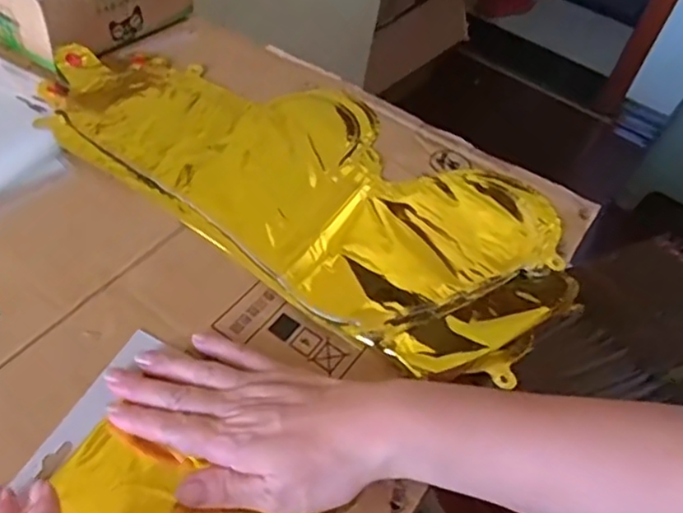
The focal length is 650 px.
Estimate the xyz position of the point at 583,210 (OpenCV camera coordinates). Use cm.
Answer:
(20.6, -3.9, 57.0)

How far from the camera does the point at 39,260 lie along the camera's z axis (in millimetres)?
440

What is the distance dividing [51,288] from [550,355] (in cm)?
55.8

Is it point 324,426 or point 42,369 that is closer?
point 324,426

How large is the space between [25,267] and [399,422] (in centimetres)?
27.3

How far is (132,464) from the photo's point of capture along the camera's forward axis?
36.1 centimetres

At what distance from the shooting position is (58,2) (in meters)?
0.570

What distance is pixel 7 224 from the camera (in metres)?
0.455

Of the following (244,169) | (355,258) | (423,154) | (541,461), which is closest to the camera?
(541,461)

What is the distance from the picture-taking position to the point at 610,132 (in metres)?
2.223

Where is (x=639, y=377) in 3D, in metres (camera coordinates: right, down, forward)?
(0.345, 0.140, 0.781)

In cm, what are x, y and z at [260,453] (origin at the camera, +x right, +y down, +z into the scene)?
(-4.3, 10.4, 34.3)

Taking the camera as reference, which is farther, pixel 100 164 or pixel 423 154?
pixel 423 154

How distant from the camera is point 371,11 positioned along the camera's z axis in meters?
1.405

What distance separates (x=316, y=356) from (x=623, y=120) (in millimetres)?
2087

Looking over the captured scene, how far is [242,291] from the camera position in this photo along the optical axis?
1.494 feet

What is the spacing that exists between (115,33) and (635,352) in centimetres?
68.7

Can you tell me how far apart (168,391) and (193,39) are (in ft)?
1.394

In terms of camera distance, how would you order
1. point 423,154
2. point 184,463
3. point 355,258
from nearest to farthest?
point 184,463 < point 355,258 < point 423,154

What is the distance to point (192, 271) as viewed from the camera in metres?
0.462

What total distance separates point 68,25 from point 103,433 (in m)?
0.400

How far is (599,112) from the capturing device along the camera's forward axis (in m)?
2.217

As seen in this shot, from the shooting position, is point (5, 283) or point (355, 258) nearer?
point (5, 283)
